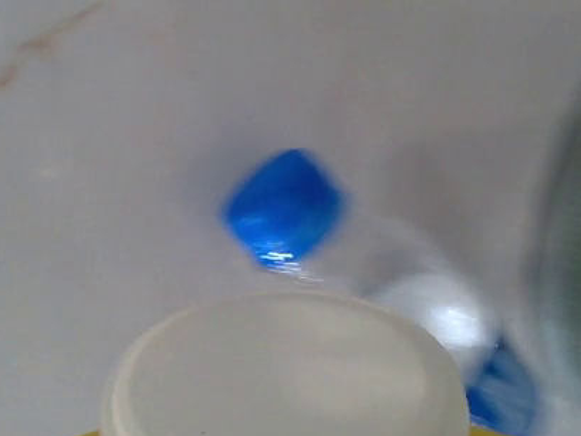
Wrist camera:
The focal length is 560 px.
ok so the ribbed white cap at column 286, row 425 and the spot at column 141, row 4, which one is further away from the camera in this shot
The spot at column 141, row 4.
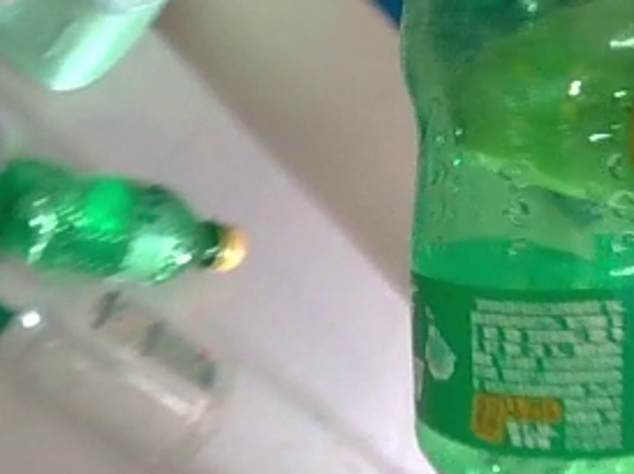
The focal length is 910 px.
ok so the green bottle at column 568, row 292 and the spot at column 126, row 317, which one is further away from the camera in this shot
The spot at column 126, row 317.
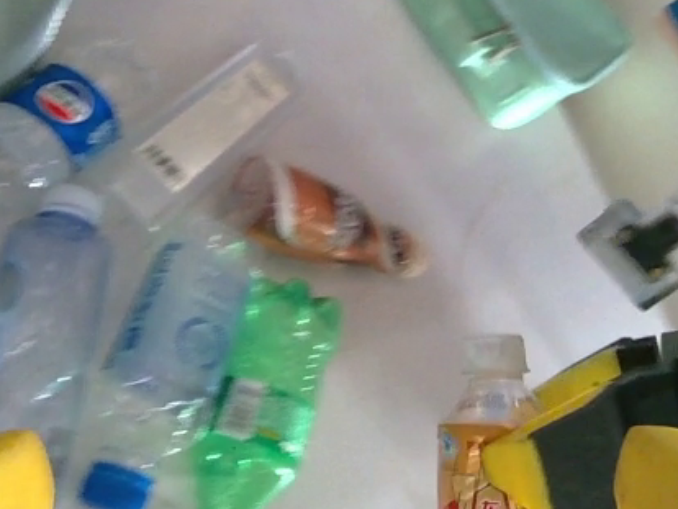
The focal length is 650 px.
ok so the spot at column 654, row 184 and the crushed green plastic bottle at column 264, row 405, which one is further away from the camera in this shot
The spot at column 654, row 184.
